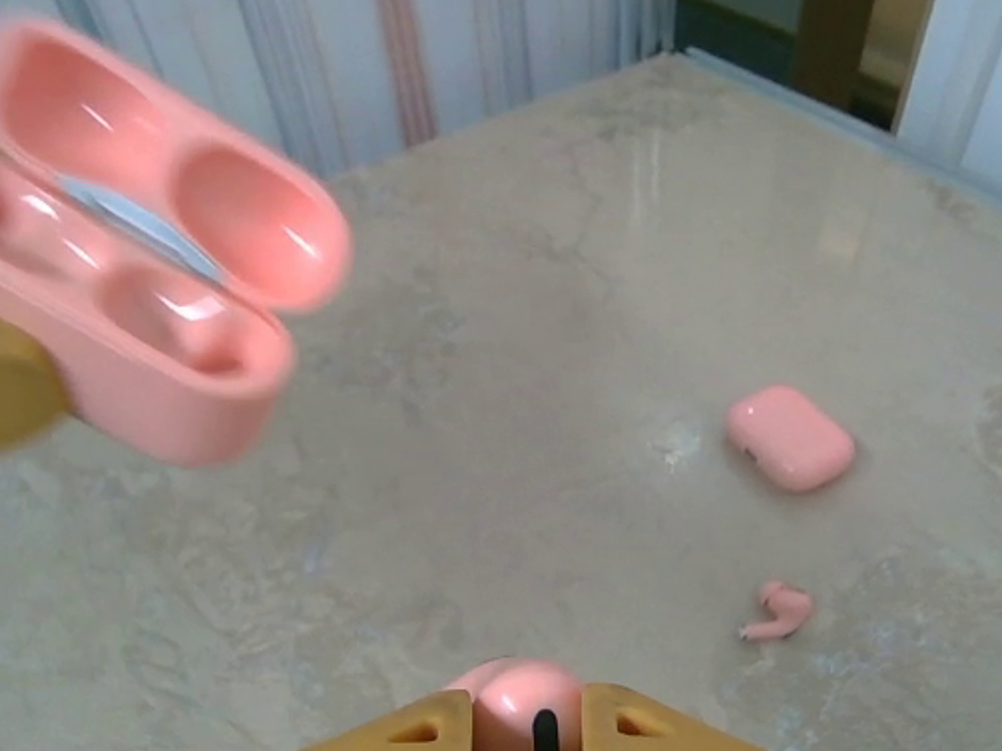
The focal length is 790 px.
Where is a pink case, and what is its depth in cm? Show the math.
Pixel: (138, 236)
Opposite edges: (49, 349), (198, 108)
Size in pixels = sqrt((198 - 49)^2 + (349 - 108)^2) = 283 px
Actual size: about 4.2 cm
Depth = focal length * actual size / size in pixels = 790 * 4.2 / 283 = 11.7 cm
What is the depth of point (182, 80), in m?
0.582
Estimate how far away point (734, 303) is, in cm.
47.6
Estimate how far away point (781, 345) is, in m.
0.448
